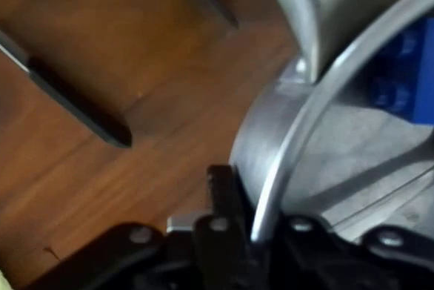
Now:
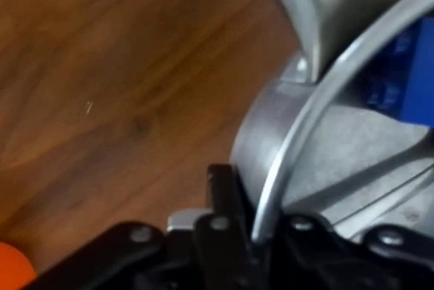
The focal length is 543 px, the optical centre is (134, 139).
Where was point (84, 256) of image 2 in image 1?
on the gripper
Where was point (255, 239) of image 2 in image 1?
on the gripper
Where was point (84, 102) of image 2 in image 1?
hidden
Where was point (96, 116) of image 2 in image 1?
hidden
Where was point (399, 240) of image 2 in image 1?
on the gripper
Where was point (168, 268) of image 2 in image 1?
on the gripper
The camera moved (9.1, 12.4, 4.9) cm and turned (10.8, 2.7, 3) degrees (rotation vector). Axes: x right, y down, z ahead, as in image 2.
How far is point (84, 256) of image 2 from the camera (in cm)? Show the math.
Match in image 1: it moves with the camera, so can't triangulate
Depth ≈ 11.4 cm
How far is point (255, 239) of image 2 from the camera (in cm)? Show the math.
Match in image 1: it moves with the camera, so can't triangulate
Depth ≈ 13.4 cm
